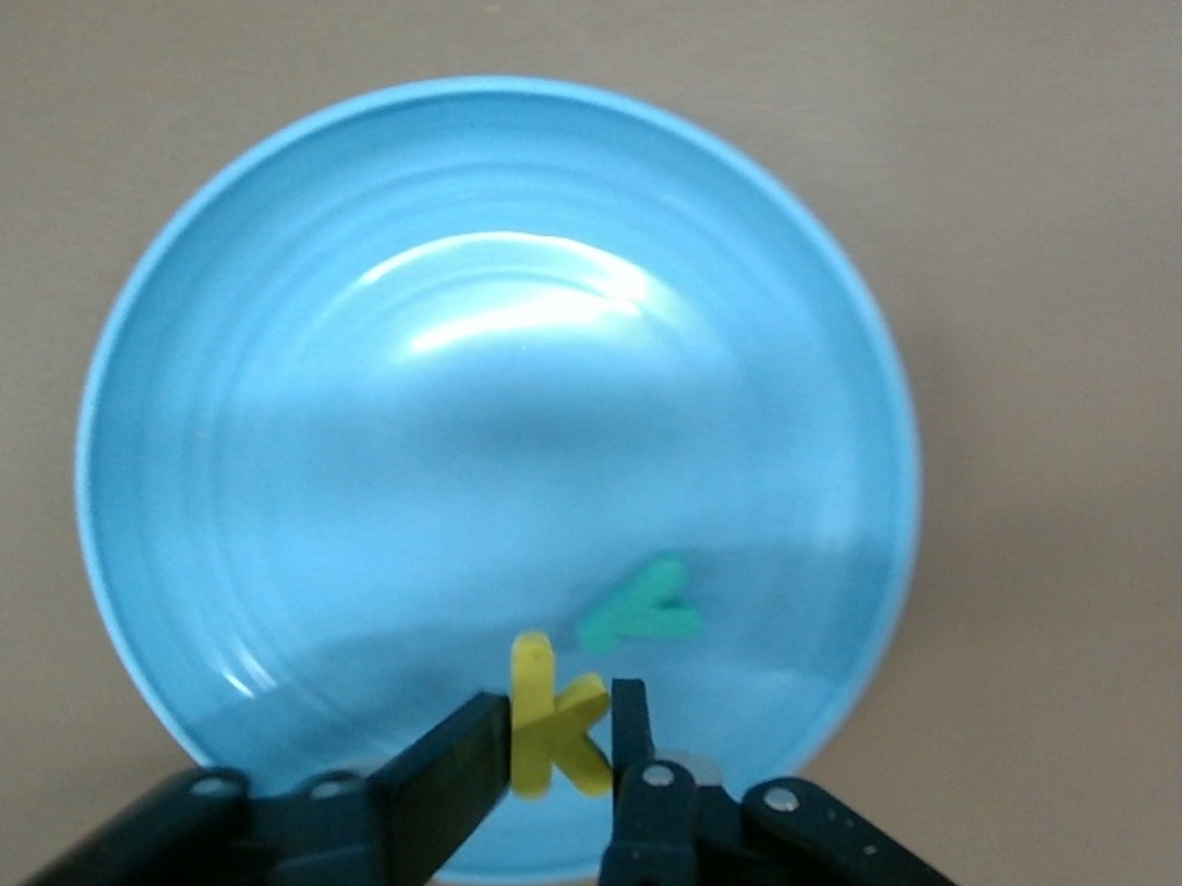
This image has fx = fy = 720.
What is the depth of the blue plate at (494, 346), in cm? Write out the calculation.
Real size ≈ 19.3 cm
Edge pixels: (80, 435), (914, 432)
Size in the image = √((914 - 80)² + (435 - 432)²) = 834 px
Distance from the camera = focal length × real size / size in the image = 720 × 19.3 / 834 = 16.7 cm
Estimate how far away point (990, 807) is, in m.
0.220
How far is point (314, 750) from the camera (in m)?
0.189
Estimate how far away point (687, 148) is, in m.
0.162
